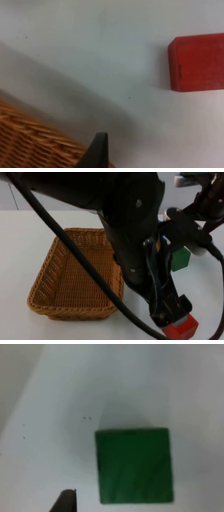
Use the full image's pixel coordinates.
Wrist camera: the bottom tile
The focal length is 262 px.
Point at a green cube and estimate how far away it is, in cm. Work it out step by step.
Pixel: (134, 465)
Opposite edges: (132, 428), (136, 503)
Apparent size = √((136 − 132)² + (503 − 428)²) = 75 px
Actual size ≈ 5.0 cm
Distance from the camera = focal length × actual size / apparent size = 262 × 5.0 / 75 = 17.5 cm
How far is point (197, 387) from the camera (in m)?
0.22
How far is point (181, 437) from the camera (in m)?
0.22
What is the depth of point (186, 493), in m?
0.22
